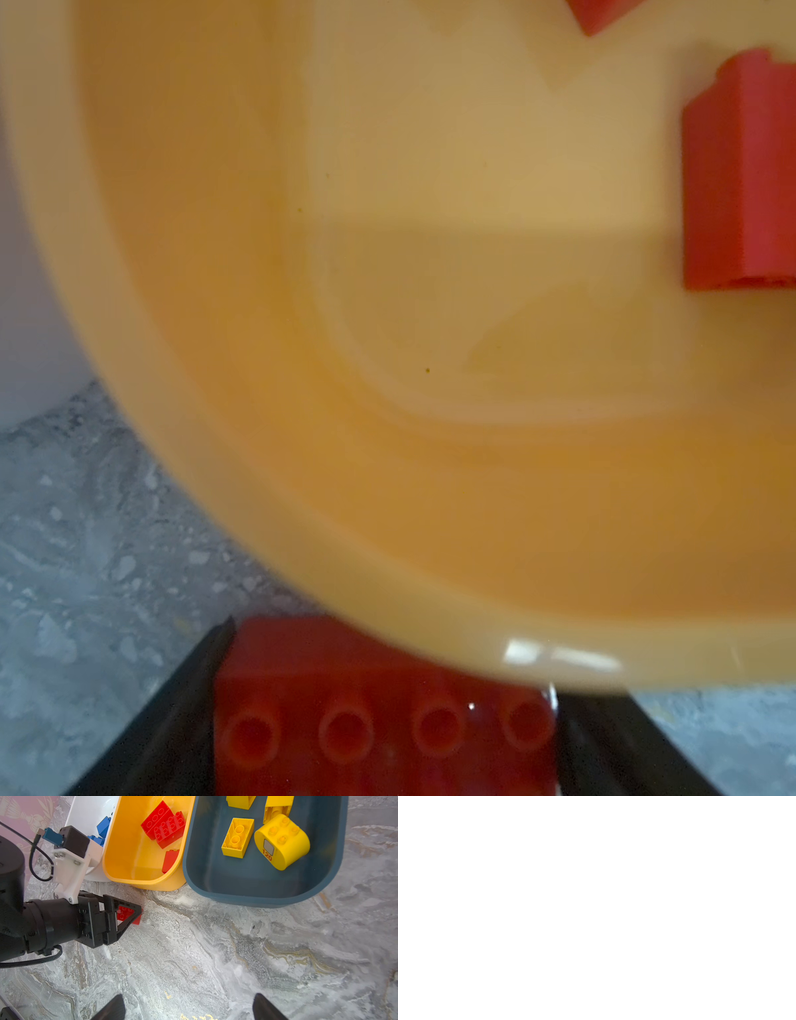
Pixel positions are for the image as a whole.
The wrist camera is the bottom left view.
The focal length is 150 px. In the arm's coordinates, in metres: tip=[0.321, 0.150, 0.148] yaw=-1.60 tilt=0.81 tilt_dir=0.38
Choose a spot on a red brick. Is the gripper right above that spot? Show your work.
Red brick: at (137, 920)
Where the gripper would land: (221, 978)
Offset right in the image ≈ -0.160 m
Offset up in the image ≈ 0.095 m
Image right, in the arm's axes = (cos(yaw), sin(yaw)) = (cos(-1.60), sin(-1.60)) = (-0.029, -1.000)
Image up, in the arm's axes = (-sin(yaw), cos(yaw)) = (1.000, -0.029)
Move = offset right * image right + offset up * image up = -0.160 * (-0.029, -1.000) + 0.095 * (1.000, -0.029) = (0.100, 0.157) m
Target = tip + move = (0.321, 0.150) + (0.100, 0.157) = (0.421, 0.307) m
Distance to move = sqrt(0.100^2 + 0.157^2) = 0.186 m
Lined up (within 0.02 m)? 0.186 >= 0.02, so no
